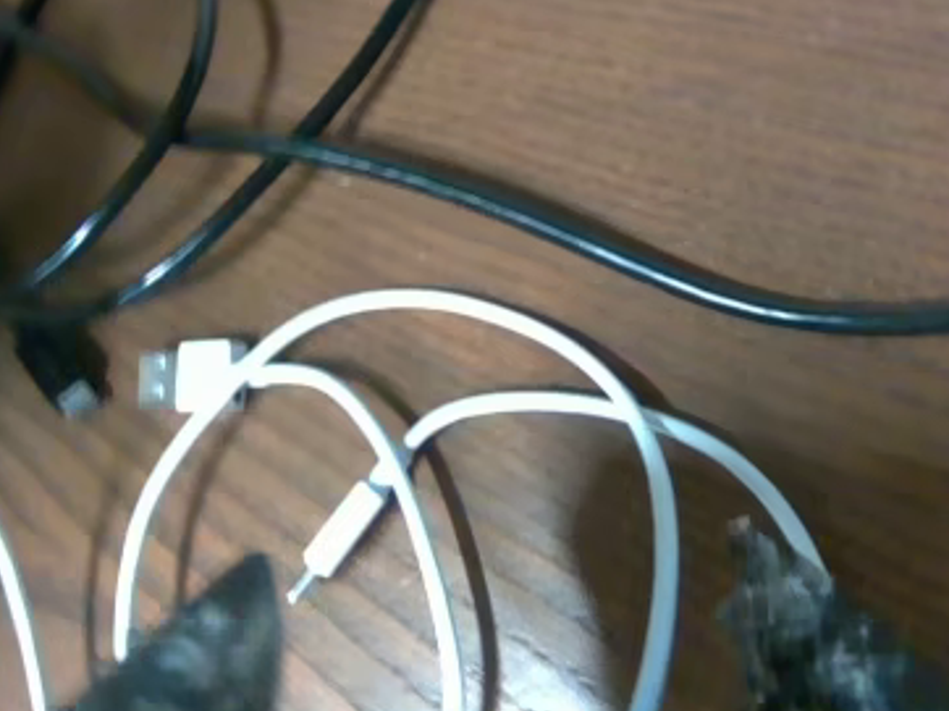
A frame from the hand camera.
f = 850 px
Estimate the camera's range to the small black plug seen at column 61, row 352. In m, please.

Along the camera's viewing axis, the small black plug seen at column 61, row 352 is 0.192 metres out.

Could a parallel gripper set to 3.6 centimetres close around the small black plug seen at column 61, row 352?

Yes.

